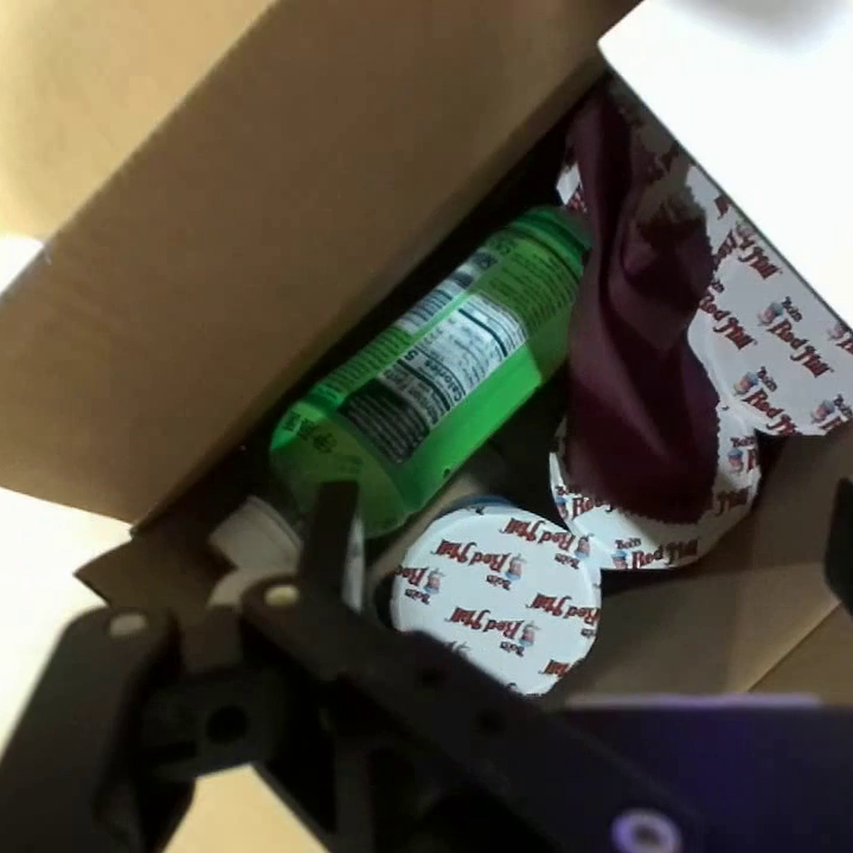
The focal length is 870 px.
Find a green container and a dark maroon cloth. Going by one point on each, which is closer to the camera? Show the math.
Green container: at (387, 424), depth ≈ 32.4 cm
Dark maroon cloth: at (640, 457), depth ≈ 37.8 cm
Compare the depths: 32.4 < 37.8
Closer: green container
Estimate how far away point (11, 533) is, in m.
0.49
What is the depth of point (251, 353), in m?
0.29
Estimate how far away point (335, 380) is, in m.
0.33
